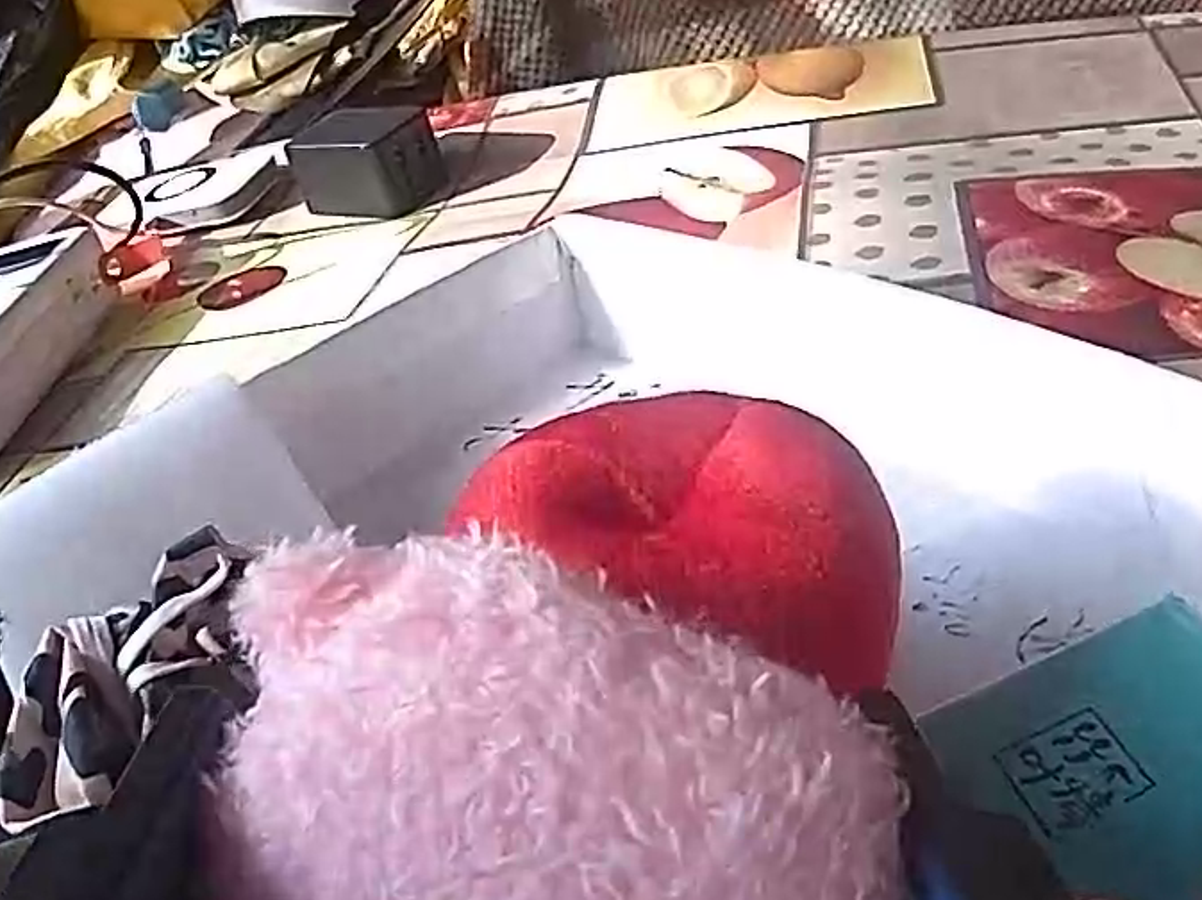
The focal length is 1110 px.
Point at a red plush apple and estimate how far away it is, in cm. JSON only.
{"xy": [690, 516], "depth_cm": 14.2}
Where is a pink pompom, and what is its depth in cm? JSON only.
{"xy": [547, 856], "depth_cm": 8.5}
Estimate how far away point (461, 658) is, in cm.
9.8
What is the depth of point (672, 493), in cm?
14.7
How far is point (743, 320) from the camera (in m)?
0.264
